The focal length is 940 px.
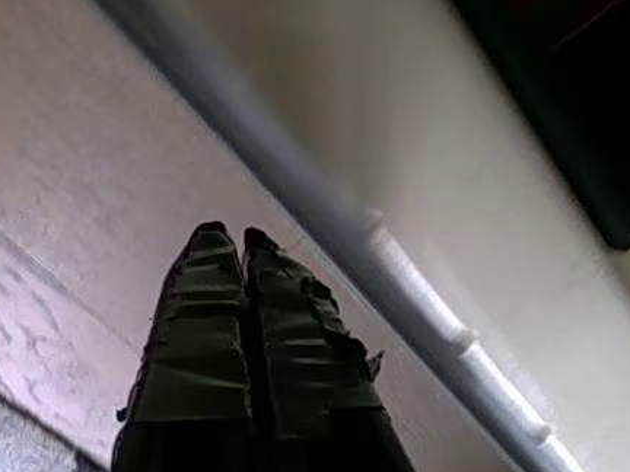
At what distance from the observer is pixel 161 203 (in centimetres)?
55.8

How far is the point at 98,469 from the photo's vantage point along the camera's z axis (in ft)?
2.06

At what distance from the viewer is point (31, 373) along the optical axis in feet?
1.89

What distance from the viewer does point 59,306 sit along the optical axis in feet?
1.84

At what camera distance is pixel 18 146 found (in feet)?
1.67

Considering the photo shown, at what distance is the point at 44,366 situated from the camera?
0.58 meters

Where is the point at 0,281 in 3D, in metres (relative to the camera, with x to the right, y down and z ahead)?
(-0.188, 0.027, 0.541)

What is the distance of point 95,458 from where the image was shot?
0.62 meters

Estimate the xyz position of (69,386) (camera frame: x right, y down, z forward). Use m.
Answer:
(-0.160, 0.098, 0.590)

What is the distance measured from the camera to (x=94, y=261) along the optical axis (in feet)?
1.83

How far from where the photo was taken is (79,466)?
0.62 metres

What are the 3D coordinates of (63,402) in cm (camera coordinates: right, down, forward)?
(-16.5, 10.9, 59.4)
